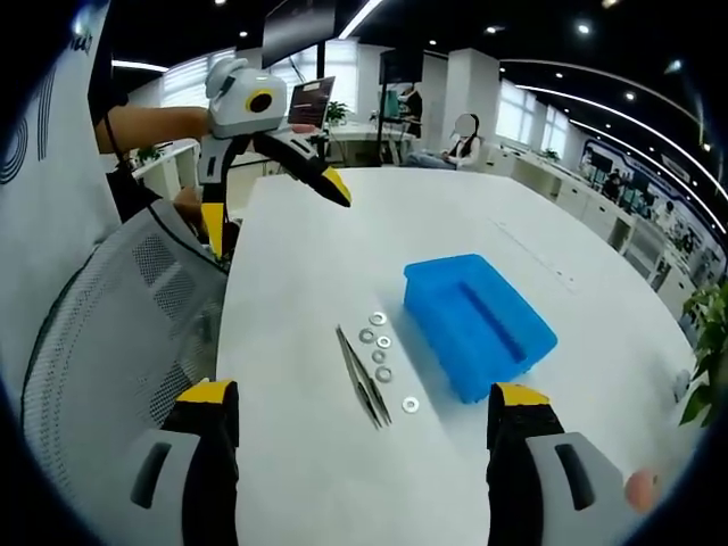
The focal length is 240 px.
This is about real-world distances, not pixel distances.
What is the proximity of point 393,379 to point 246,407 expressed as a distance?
0.476ft

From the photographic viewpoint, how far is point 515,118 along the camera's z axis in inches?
145.29

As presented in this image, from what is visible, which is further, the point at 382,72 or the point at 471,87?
the point at 471,87

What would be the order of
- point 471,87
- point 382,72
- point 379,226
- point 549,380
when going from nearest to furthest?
point 549,380 → point 379,226 → point 382,72 → point 471,87

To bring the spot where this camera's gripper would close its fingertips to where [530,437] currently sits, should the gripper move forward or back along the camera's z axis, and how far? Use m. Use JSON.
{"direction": "back", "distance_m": 0.071}

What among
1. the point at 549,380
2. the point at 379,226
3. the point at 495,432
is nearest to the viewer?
the point at 495,432

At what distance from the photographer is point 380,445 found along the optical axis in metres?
0.168

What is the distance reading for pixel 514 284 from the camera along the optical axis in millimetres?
344

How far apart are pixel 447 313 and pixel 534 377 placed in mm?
140

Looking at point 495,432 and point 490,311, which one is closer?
point 495,432

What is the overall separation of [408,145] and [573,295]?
7.980 feet

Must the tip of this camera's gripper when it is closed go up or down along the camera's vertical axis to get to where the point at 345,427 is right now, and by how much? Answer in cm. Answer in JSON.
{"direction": "down", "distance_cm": 6.7}

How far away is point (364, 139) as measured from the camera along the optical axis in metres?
2.071

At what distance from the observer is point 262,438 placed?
16.0 centimetres

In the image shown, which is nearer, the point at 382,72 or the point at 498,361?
the point at 498,361

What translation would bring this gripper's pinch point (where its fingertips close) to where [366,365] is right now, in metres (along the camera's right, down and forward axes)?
(-0.004, 0.026, 0.105)

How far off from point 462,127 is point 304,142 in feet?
8.785

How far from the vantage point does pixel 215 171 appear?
0.171 m

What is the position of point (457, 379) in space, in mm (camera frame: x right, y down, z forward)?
(87, 96, 204)

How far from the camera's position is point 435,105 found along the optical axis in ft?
11.992

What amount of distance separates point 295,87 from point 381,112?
1046 millimetres

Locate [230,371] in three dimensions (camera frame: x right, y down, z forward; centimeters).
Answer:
(-14.1, 9.6, 20.7)

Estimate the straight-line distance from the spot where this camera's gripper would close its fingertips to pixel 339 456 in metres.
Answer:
0.095

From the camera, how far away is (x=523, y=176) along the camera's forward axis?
2.473m

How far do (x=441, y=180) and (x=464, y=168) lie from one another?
168.8 cm

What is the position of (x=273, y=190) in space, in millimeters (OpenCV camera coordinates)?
(-263, -249, 612)

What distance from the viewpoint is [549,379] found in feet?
0.688
